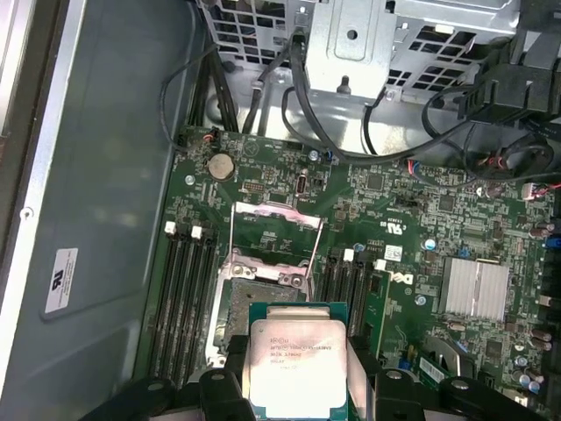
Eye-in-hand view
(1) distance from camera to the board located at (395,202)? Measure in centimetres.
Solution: Approximately 27.5 centimetres.
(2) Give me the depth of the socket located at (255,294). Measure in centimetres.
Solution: 26.8 centimetres or so.
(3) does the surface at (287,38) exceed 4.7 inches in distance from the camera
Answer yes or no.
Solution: yes
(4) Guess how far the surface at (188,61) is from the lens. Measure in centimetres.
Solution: It's roughly 27.9 centimetres from the lens.
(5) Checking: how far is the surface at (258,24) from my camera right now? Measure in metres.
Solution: Roughly 0.236 metres.
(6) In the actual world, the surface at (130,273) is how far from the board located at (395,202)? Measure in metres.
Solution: That's roughly 0.205 metres.
